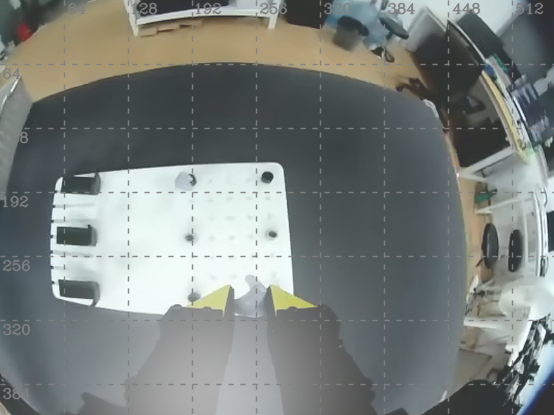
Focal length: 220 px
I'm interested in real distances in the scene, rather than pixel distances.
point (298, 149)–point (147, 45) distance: 1.759 m.
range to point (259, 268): 0.213 m.
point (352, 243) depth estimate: 0.247 m.
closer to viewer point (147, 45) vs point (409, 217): Point (409, 217).
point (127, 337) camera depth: 0.169 m.
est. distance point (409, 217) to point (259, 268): 0.224 m.
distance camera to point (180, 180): 0.210 m.
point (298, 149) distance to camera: 0.258 m.
